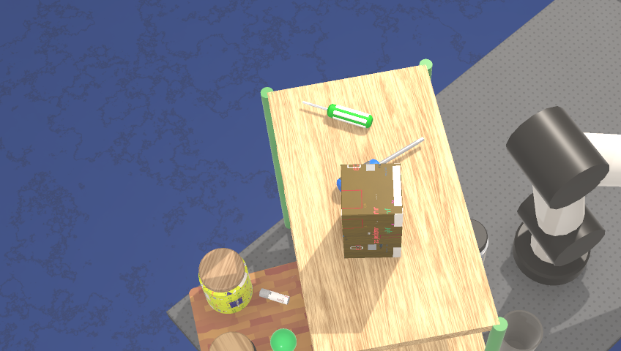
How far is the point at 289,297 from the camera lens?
1.643 m

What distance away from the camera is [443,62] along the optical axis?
2.595 metres

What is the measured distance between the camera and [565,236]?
59.39 inches

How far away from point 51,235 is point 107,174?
20.8 centimetres

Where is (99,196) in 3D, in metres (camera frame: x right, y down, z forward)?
(-0.529, 0.052, 2.459)

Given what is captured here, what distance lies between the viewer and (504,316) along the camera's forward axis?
59.11 inches

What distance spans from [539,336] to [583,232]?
0.171m

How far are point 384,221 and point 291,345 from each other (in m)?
0.503

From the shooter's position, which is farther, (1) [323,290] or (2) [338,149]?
(2) [338,149]

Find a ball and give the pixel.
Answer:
(283, 340)

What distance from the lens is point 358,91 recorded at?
1.350 meters

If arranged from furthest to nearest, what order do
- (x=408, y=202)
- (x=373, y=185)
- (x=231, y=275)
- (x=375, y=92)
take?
1. (x=231, y=275)
2. (x=375, y=92)
3. (x=408, y=202)
4. (x=373, y=185)

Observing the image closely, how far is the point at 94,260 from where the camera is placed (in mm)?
2373

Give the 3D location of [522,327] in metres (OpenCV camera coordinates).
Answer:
(0.333, 0.239, 1.543)

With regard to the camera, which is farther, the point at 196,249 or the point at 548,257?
the point at 196,249

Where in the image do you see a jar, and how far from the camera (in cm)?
(225,281), 155.8 cm

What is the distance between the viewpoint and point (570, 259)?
156.4cm

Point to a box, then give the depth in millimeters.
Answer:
(371, 210), 1125 millimeters

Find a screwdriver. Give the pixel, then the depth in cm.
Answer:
[346, 115], 131.0 cm

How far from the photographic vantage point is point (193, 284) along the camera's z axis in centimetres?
232.7

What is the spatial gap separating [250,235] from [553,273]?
3.104 ft
